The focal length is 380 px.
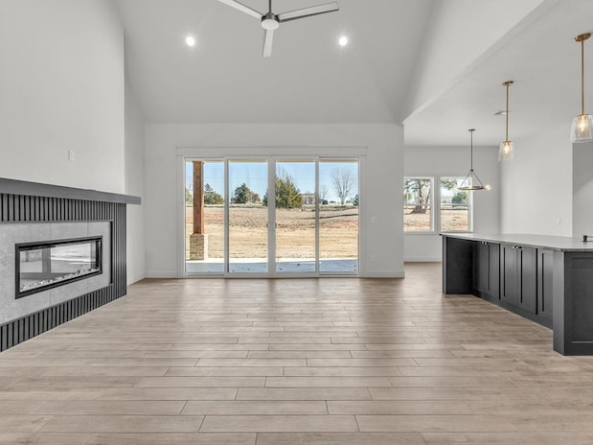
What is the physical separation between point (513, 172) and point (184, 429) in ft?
30.5

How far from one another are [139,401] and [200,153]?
549 centimetres

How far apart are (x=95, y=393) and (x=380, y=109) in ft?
20.2

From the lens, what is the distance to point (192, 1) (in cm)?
548

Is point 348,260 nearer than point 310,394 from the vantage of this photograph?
No

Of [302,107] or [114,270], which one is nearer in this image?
[114,270]

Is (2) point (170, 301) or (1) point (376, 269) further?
(1) point (376, 269)

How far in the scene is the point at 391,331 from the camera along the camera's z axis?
3.74 meters

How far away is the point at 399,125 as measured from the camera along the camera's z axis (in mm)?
7198

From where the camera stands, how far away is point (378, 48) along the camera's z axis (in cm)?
599

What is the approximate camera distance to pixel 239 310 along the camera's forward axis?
460cm

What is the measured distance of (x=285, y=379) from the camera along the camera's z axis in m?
2.63

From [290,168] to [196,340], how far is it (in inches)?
174

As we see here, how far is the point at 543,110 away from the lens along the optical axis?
20.9ft

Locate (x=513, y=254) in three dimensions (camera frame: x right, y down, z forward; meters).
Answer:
(2.49, 0.37, 4.36)

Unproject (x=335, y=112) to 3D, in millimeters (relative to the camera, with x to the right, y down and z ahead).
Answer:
(723, -2019, 6994)

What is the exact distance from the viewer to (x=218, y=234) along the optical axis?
7.26m

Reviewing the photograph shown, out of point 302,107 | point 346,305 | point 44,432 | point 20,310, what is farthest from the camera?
point 302,107

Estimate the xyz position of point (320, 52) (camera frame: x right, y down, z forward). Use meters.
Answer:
(0.38, -2.73, 6.11)

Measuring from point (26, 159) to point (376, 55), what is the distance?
502 centimetres

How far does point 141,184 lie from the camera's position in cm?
697

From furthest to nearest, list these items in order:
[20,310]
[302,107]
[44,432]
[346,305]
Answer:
[302,107] > [346,305] > [20,310] > [44,432]

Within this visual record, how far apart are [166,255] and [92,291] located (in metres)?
2.41
